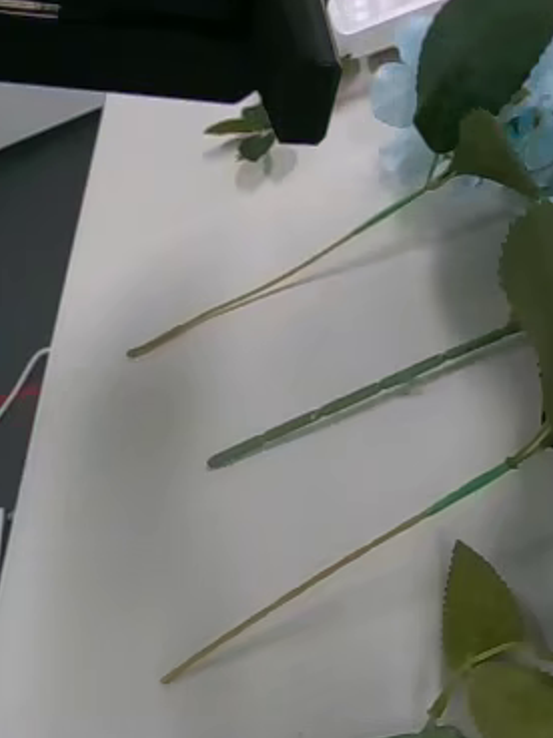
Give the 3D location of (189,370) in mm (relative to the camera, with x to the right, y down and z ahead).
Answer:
(-52, 1, 464)

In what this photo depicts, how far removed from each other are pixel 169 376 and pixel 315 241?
12.6cm

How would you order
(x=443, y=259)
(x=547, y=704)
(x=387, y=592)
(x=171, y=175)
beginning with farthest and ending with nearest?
(x=171, y=175) > (x=443, y=259) > (x=387, y=592) > (x=547, y=704)

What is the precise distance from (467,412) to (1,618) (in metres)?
0.26

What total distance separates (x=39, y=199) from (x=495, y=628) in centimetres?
232.8

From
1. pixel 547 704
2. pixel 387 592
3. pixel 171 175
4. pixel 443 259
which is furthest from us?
pixel 171 175

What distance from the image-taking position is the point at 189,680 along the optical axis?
334 millimetres

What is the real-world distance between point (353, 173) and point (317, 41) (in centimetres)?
35.9

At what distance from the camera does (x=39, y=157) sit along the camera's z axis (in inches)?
101.46

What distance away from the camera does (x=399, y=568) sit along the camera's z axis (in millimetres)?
333

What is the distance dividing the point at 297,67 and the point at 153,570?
10.58 inches

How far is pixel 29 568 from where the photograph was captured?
41.0 centimetres

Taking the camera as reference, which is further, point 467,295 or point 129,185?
point 129,185

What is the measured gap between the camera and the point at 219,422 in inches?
16.84

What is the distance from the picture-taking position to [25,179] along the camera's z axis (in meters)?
2.52

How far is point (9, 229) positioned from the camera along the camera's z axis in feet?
7.65

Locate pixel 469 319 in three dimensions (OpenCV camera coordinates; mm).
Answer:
(98, -25, 409)

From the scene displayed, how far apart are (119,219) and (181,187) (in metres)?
0.05

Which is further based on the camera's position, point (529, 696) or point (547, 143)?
point (547, 143)

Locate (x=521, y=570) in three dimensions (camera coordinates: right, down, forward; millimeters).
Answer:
(97, 80, 313)

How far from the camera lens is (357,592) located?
33.3 centimetres

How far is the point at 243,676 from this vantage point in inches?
12.82
